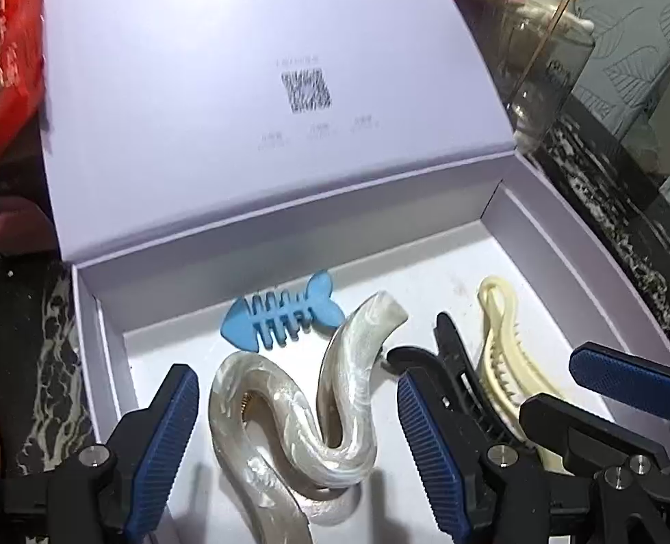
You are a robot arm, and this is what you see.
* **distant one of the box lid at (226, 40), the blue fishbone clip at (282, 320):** The blue fishbone clip.
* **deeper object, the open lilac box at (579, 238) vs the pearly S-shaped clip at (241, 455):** The open lilac box.
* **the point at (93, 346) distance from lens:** 12.6 centimeters.
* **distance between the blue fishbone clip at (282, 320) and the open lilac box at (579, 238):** 15.2 centimeters.
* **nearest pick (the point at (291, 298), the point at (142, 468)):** The point at (142, 468).
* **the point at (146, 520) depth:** 6.6 centimeters.
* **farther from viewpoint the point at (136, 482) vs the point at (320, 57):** The point at (320, 57).
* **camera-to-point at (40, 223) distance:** 17.7 centimeters.
